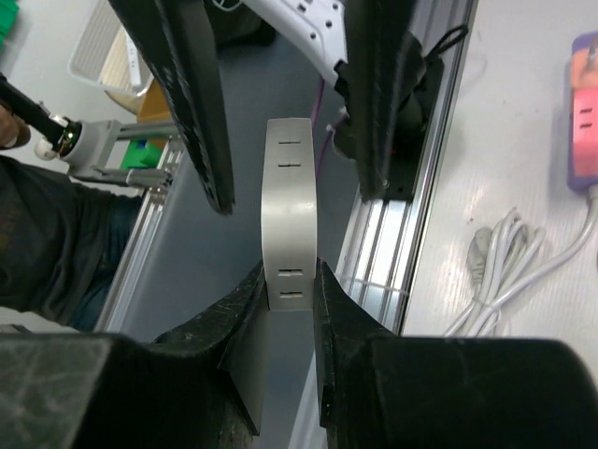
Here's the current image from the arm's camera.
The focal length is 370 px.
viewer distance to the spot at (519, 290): 33.8 centimeters.
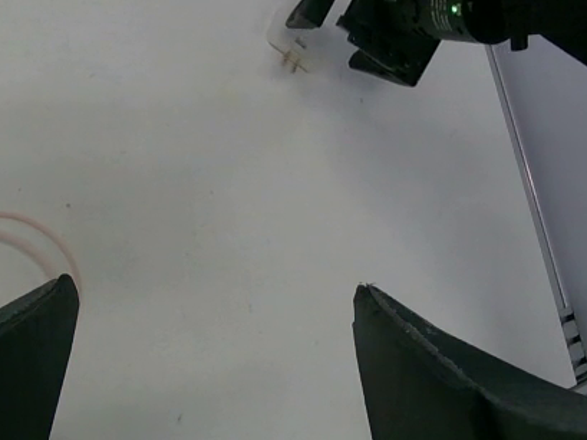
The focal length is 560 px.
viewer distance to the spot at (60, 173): 40.2 centimeters.
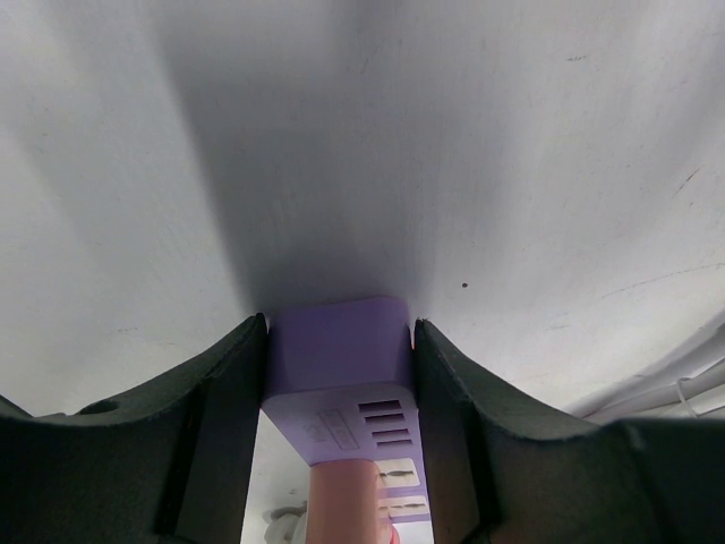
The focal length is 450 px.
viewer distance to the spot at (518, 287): 14.9 centimeters.
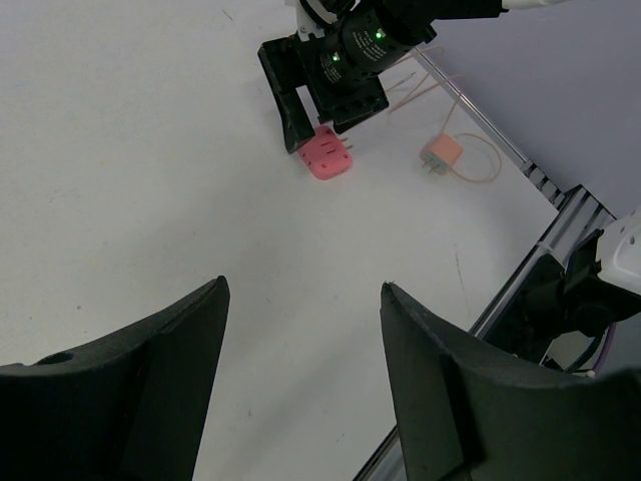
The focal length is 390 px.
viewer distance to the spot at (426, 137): 58.0 centimeters.
